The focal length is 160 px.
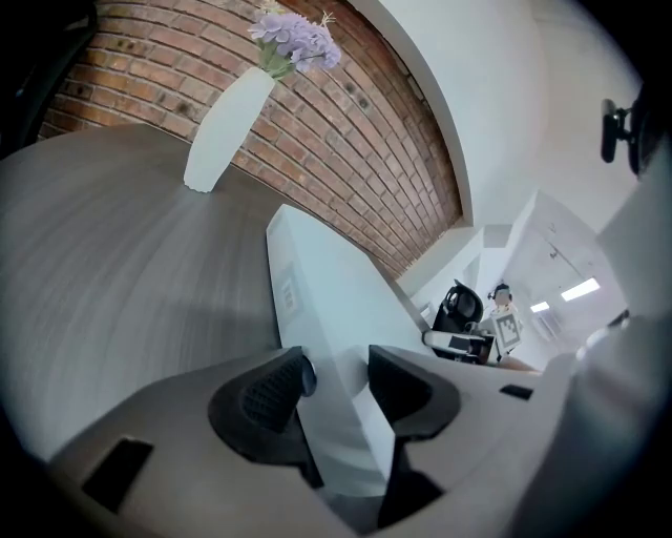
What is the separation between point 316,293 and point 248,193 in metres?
0.357

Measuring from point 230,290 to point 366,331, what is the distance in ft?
0.460

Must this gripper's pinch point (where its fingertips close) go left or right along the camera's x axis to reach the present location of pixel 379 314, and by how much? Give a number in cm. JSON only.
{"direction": "right", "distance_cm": 4.1}

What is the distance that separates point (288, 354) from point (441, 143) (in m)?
1.022

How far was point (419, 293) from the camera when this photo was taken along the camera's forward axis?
1.153 meters

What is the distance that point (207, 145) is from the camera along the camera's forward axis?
0.162 meters

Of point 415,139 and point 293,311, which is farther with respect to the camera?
point 415,139

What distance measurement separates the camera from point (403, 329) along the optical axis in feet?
0.639

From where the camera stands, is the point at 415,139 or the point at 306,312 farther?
the point at 415,139

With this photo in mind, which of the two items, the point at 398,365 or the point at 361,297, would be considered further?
the point at 361,297

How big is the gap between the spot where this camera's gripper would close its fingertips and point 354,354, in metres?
0.016

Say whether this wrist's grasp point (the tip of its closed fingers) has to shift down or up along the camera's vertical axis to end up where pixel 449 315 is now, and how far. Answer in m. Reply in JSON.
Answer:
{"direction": "down", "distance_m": 0.206}

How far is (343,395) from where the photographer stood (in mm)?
92

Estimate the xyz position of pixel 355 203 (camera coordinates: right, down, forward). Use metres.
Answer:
(0.087, -0.295, 0.690)

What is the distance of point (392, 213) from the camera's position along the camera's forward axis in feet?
2.646

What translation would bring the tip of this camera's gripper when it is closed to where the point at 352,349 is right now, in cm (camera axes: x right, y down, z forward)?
(0.5, 1.1, 0.7)

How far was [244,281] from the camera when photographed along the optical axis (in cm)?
16.5

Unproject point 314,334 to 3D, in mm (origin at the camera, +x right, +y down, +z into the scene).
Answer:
(-17, 52, 117)

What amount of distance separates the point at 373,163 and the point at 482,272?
2.322 meters

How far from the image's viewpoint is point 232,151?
0.658 ft

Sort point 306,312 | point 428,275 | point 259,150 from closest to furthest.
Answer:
point 306,312
point 259,150
point 428,275

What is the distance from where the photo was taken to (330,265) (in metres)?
0.181

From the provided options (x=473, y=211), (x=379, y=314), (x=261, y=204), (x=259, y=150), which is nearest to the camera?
(x=379, y=314)

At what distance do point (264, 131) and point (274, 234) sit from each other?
0.441 meters

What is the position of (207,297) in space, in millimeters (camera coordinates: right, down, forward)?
(-116, 27, 119)

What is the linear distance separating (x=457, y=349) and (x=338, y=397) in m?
0.207

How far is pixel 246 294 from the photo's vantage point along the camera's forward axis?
154 millimetres
